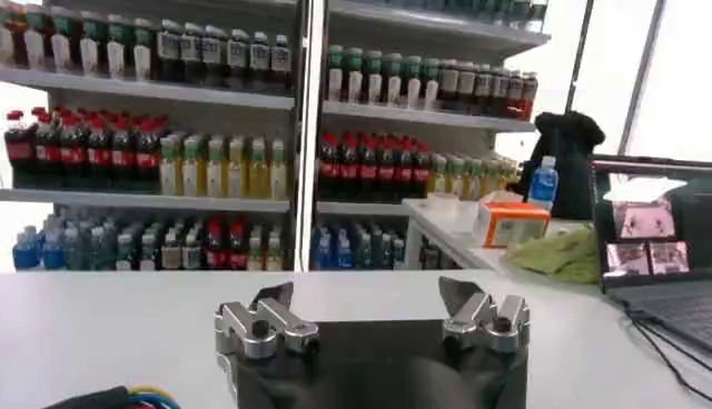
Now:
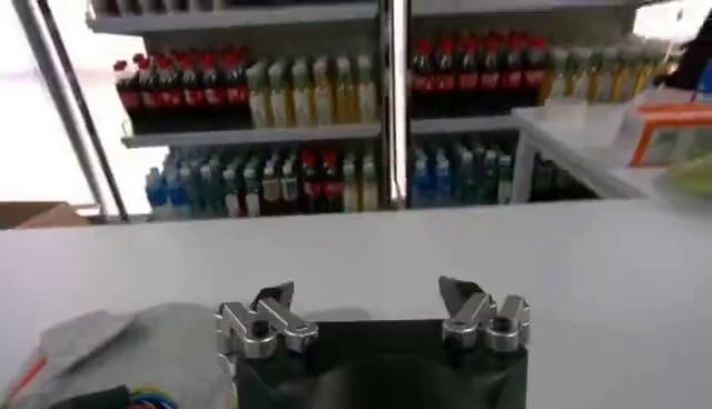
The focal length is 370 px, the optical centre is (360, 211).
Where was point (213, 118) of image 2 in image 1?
[116, 180]
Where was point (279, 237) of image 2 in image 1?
[181, 288]
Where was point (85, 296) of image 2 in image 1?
out of view
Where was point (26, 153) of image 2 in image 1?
out of view
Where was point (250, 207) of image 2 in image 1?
hidden
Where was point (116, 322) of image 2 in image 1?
out of view
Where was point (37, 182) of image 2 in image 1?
out of view
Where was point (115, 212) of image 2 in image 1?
out of view
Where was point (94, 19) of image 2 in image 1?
out of view
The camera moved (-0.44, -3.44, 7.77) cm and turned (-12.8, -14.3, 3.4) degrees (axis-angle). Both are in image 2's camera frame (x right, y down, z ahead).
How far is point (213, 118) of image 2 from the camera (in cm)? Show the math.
Same point in image 1: (116, 180)
Lens distortion: small
Corrected for the turn = (116, 180) rotated by (12.8, 14.3, -3.4) degrees = (222, 114)
Shift in x = 222 − 213 = 9 px, too small to triangulate
Depth by eye ≈ 121.1 cm
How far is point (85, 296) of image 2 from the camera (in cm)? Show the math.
Same point in image 1: out of view, so can't triangulate
Depth by eye ≈ 38.1 cm
